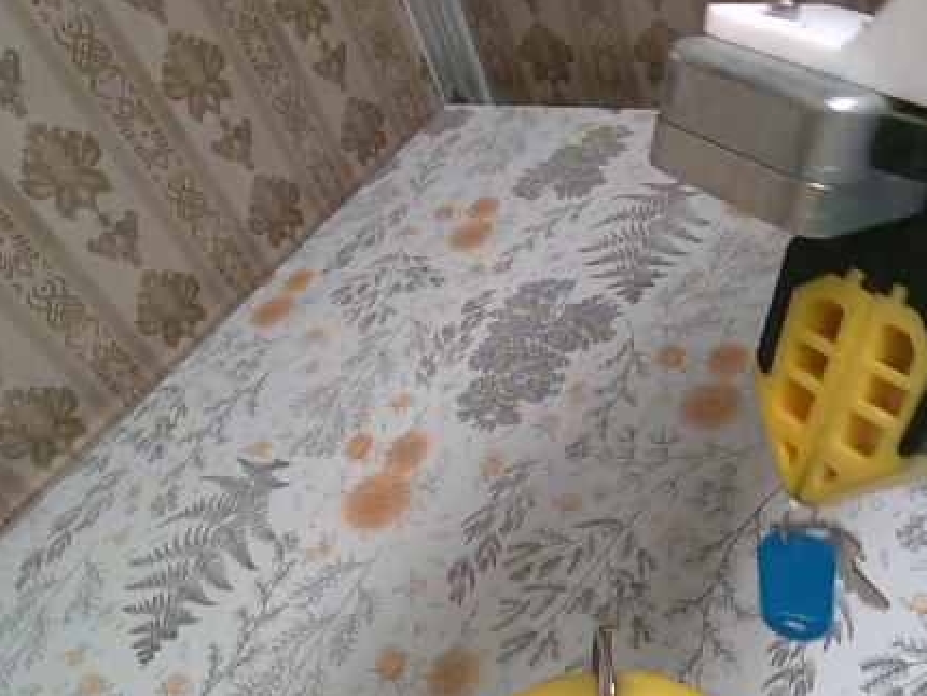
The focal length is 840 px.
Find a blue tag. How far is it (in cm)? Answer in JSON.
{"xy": [794, 559], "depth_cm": 24.1}
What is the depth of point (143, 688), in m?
0.48
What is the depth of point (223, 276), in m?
0.76
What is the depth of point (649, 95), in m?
0.88
